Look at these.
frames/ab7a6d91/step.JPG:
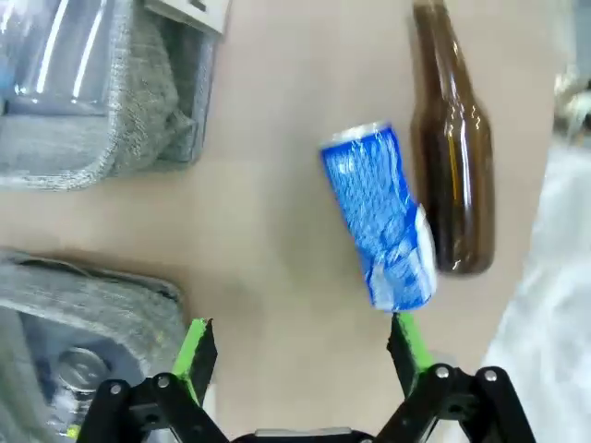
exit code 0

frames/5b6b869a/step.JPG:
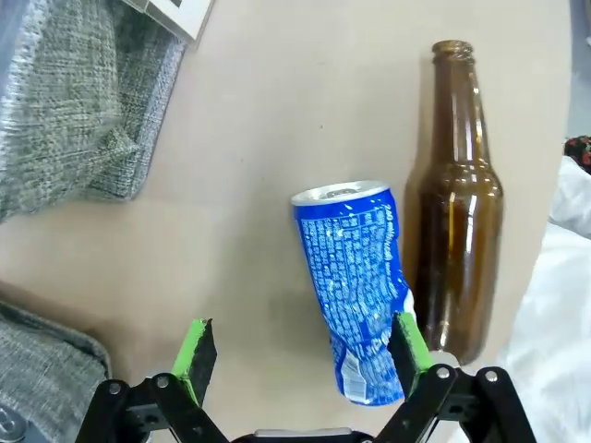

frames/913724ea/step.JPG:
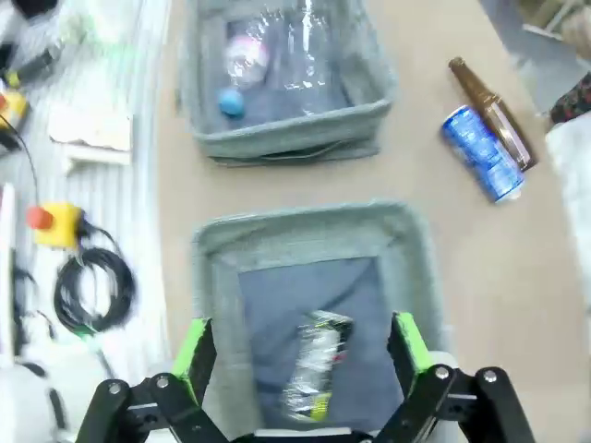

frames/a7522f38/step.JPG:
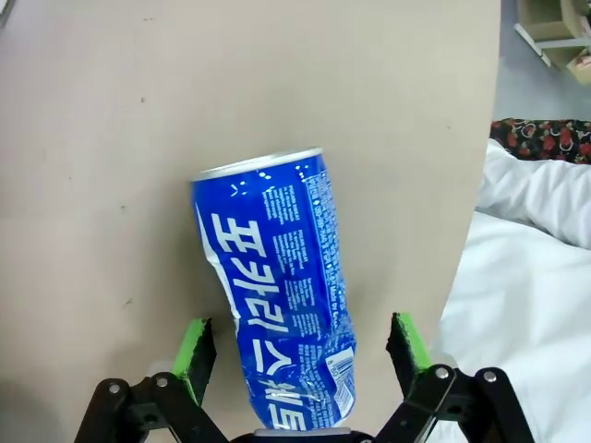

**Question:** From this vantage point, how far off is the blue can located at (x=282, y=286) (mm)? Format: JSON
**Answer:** {"value_mm": 111}

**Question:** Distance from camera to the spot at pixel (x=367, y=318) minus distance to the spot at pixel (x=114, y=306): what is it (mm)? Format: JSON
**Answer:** {"value_mm": 58}

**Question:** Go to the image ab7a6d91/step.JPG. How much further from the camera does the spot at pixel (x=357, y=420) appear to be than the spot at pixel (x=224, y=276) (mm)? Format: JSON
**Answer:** {"value_mm": 56}

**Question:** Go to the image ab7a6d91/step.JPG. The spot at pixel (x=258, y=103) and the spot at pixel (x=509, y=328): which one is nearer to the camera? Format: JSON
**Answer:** {"value": "spot at pixel (x=258, y=103)"}

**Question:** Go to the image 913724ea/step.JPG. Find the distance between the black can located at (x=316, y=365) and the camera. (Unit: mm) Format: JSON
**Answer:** {"value_mm": 302}

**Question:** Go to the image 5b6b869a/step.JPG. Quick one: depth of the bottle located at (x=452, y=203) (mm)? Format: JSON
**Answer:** {"value_mm": 163}

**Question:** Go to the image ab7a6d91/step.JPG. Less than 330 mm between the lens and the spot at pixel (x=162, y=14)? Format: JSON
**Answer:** {"value": true}

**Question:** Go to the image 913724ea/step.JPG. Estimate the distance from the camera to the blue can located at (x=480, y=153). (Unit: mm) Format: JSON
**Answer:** {"value_mm": 363}

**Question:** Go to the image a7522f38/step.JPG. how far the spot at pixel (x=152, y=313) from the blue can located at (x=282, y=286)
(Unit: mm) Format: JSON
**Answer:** {"value_mm": 72}

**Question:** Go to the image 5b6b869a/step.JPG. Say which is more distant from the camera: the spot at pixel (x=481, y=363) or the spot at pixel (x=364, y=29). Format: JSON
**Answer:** {"value": "spot at pixel (x=481, y=363)"}

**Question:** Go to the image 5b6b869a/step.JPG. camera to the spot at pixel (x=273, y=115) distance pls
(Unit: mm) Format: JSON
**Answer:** {"value_mm": 180}

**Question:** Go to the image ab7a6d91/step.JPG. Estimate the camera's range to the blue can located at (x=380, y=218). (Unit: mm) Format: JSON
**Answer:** {"value_mm": 203}

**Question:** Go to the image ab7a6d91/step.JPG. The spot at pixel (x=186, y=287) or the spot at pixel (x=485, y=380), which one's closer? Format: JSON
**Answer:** {"value": "spot at pixel (x=485, y=380)"}

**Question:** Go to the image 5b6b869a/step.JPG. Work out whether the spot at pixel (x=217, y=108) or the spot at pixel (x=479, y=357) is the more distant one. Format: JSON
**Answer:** {"value": "spot at pixel (x=479, y=357)"}

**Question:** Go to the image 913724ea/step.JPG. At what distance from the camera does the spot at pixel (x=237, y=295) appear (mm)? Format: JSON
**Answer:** {"value_mm": 353}

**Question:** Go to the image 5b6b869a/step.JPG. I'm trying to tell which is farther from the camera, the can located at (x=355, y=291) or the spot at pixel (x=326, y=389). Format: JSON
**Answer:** {"value": "spot at pixel (x=326, y=389)"}

